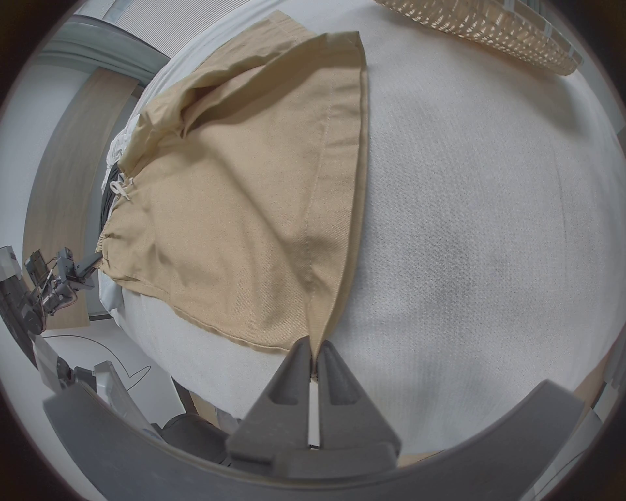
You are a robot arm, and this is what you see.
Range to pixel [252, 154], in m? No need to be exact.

From the lens, pixel [252, 154] is about 0.10 m away.

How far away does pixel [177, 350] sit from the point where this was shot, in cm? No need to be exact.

Along the camera's viewing axis, pixel [177, 350] is 16 cm out.

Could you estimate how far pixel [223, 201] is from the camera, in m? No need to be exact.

Along the camera's viewing axis, pixel [223, 201] is 0.11 m out.

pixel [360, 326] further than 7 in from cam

no

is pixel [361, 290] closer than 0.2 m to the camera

yes

